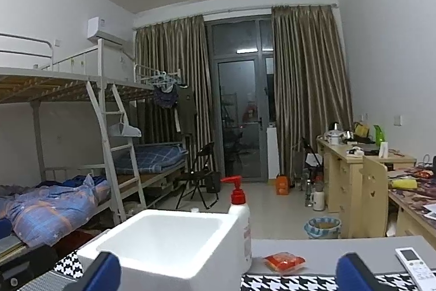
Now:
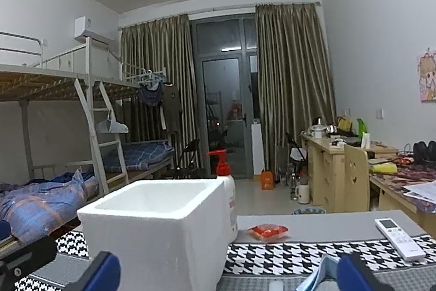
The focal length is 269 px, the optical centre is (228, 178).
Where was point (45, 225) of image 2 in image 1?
[54, 232]
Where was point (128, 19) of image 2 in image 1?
[143, 20]
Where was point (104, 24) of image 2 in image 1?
[118, 24]
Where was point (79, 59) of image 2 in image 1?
[91, 60]
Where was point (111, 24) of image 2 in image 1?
[125, 24]
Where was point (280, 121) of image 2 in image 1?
[296, 125]
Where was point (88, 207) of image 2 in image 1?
[88, 249]
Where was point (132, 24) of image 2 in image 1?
[146, 25]
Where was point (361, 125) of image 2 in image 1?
[378, 132]
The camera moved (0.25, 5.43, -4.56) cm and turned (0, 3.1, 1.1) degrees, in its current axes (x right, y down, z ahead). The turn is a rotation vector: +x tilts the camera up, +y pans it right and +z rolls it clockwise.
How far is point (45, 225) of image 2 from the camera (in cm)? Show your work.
Match in image 1: (54, 232)
Lens distortion: too large to triangulate
Estimated depth ≈ 130.4 cm
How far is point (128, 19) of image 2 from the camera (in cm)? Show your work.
Match in image 1: (143, 20)
Lens distortion: too large to triangulate
Estimated depth ≈ 387.9 cm
